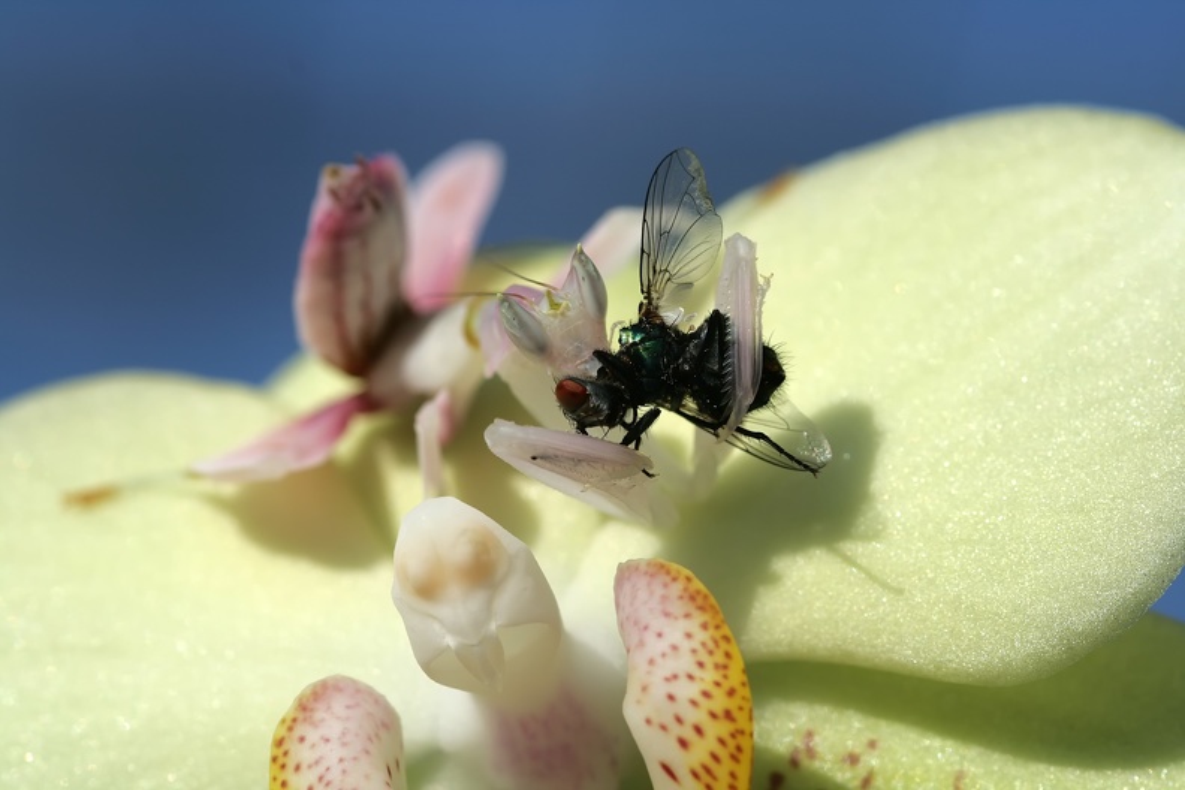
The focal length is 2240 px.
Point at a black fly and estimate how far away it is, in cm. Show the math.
Location: (693, 355)
Edge pixels: (660, 163), (711, 433)
Size in the image = √((711 - 660)² + (433 - 163)²) = 275 px
Physical size ≈ 1.1 cm
Distance from the camera = focal length × physical size / size in the image = 2240 × 1.1 / 275 = 9.0 cm
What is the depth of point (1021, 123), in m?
0.104
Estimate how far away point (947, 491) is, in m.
0.092
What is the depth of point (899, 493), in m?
0.093
